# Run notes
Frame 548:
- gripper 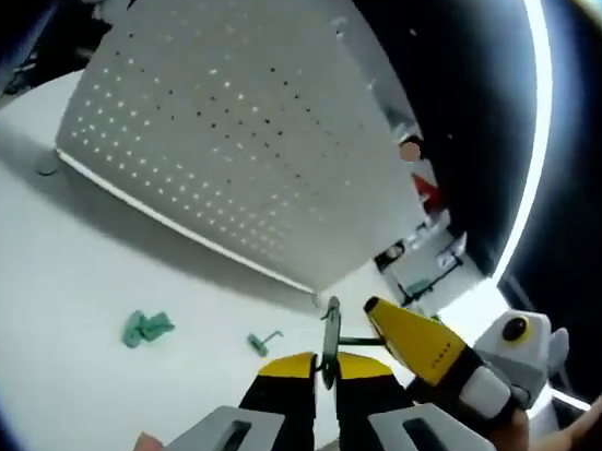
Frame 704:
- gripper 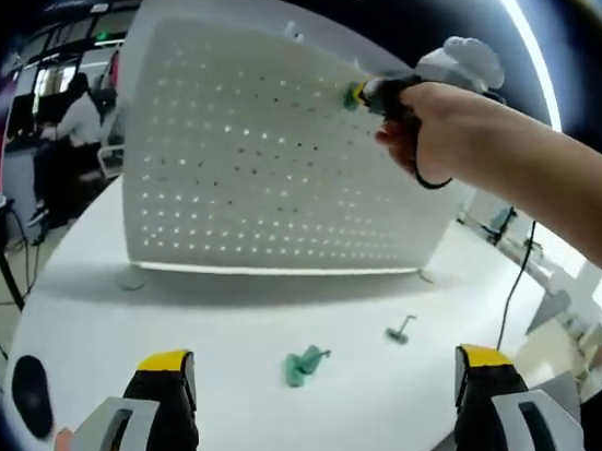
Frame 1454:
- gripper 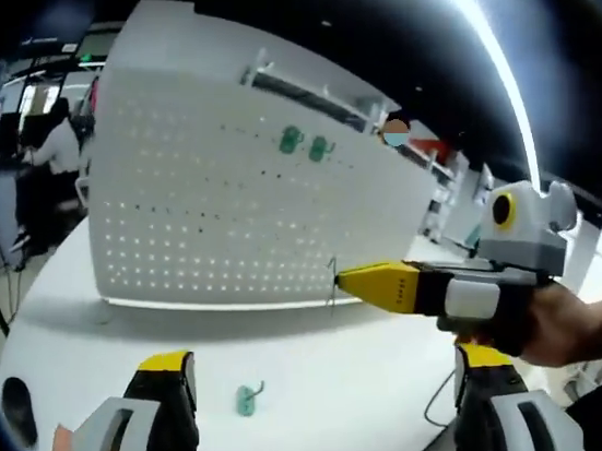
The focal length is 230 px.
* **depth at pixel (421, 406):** 260 millimetres
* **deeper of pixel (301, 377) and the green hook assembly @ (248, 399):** Pixel (301, 377)
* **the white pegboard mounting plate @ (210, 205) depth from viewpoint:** 327 millimetres
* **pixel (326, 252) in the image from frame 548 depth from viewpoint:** 521 millimetres
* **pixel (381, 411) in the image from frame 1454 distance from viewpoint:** 252 millimetres
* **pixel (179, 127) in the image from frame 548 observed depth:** 256 millimetres
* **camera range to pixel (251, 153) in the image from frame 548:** 316 millimetres
